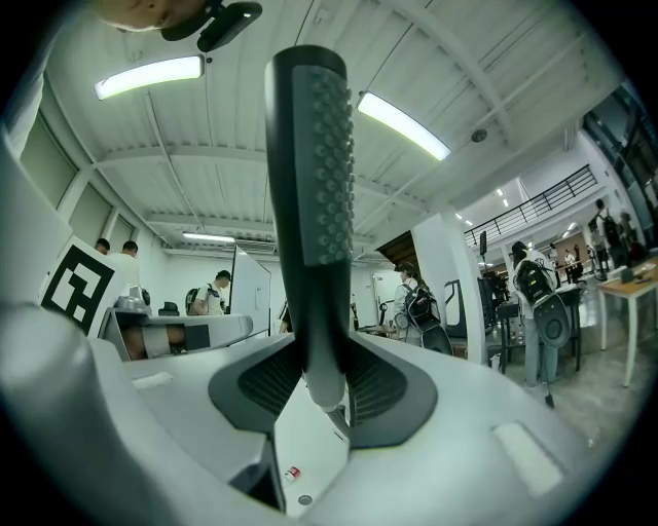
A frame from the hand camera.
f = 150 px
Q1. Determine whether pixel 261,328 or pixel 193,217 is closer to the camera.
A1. pixel 261,328

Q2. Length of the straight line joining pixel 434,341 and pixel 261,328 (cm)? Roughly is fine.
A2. 193

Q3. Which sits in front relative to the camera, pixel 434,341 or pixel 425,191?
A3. pixel 434,341

